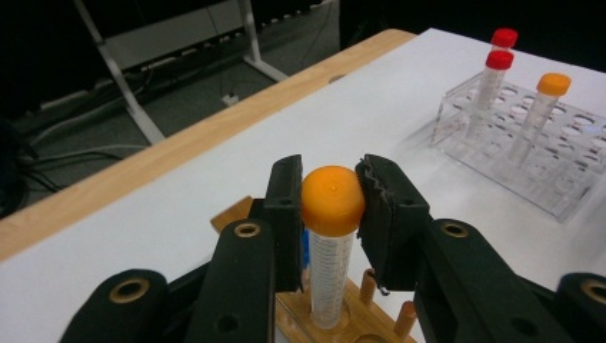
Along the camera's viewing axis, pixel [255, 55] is 181.0 centimeters out.
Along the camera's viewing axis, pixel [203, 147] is 44.9 centimeters out.
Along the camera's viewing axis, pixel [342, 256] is 9.9 centimeters out.
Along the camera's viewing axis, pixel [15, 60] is 157.7 centimeters out.
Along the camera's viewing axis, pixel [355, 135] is 41.4 centimeters out.
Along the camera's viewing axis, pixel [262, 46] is 209.6 centimeters out.
